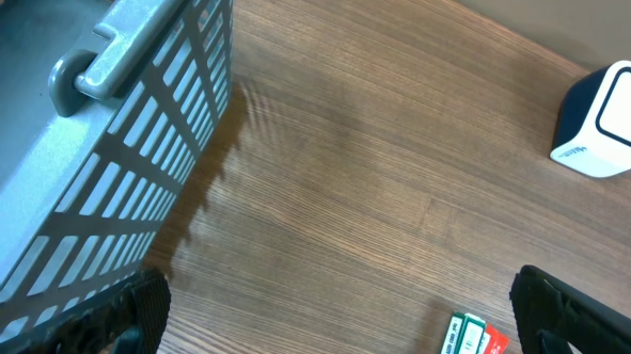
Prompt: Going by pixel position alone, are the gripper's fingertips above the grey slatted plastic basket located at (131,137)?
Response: no

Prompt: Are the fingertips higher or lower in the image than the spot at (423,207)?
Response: lower

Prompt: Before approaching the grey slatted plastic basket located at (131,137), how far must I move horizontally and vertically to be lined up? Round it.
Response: 4 inches to the left, 0 inches up

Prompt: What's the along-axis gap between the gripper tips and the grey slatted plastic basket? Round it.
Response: approximately 3 inches

